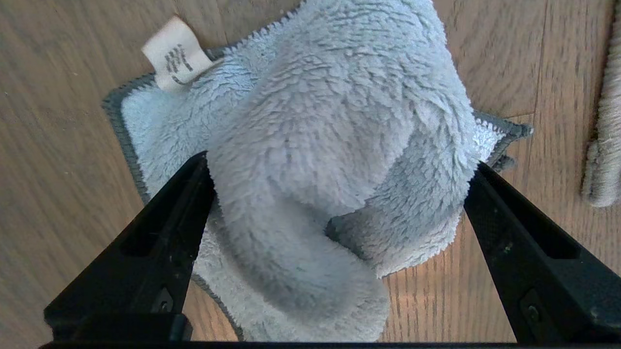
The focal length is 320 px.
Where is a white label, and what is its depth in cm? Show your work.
Position in the image: (176, 54)
Edges: (155, 73), (196, 38)
Size in pixels = √((196 − 155)² + (73 − 38)²) = 54 px
True size ≈ 2.0 cm
Distance = focal length × true size ÷ size in pixels = 320 × 2.0 ÷ 54 = 11.9 cm
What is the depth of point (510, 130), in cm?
13.7
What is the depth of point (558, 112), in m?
0.136
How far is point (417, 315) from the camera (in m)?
0.186
